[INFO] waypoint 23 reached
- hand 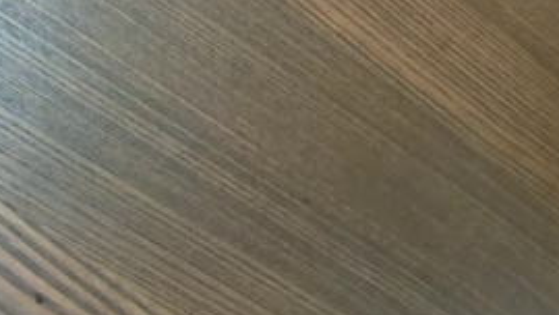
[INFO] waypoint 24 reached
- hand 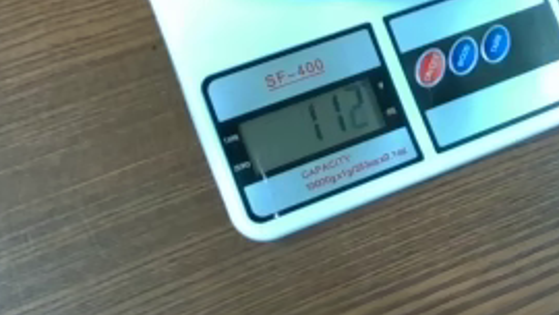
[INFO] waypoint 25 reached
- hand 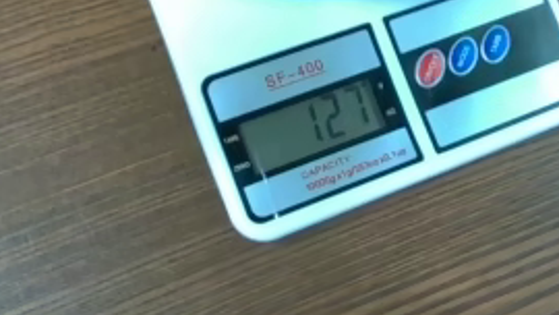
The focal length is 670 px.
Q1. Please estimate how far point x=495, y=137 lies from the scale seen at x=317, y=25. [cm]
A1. Approx. 8.0 cm.

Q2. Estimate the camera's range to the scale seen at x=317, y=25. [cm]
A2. Approx. 24.9 cm.

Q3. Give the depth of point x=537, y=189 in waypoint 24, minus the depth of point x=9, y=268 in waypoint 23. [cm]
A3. 3.7 cm.

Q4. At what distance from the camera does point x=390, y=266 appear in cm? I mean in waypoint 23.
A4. Approx. 25.6 cm.

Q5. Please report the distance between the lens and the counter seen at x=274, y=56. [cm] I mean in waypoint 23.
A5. Approx. 25.4 cm.

